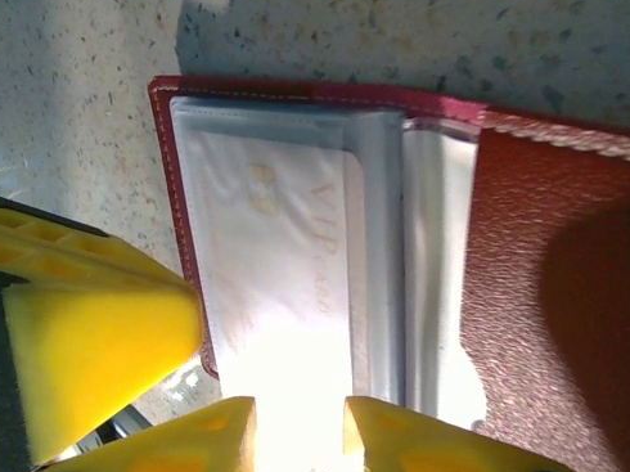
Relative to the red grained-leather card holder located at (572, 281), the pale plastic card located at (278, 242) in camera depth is farther.
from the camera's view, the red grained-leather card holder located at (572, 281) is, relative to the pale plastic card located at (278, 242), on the right.
